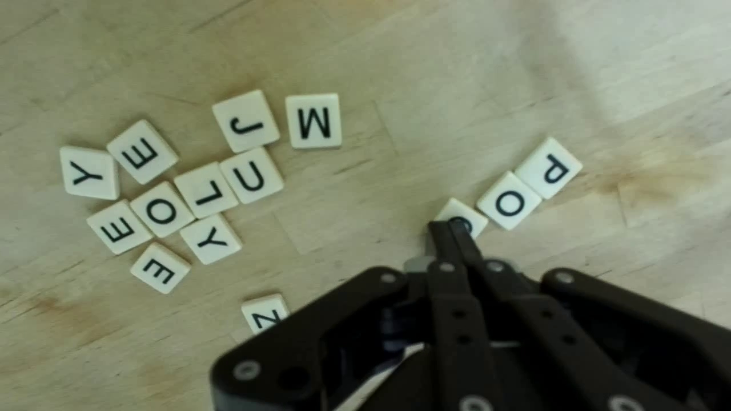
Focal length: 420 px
**At what distance from the camera does the spot at [231, 326] appear, in cm?**
20 cm

**depth check: the spot at [338, 245] vs the spot at [437, 246], which is farther**
the spot at [338, 245]

**Estimate how far from the lens the spot at [210, 104] is. Give it in cm.**
15 cm

**Need depth of the spot at [664, 123] from the camera. Give it in cm.**
16 cm

**I want to know how far the spot at [2, 27] is from the camera. Give it in cm.**
14 cm

**For this image, determine the depth of the spot at [282, 73]. Give it in cm.**
15 cm

**I'd like to know the distance between the spot at [2, 27] and the spot at [282, 73]. Give it in cm.**
9 cm

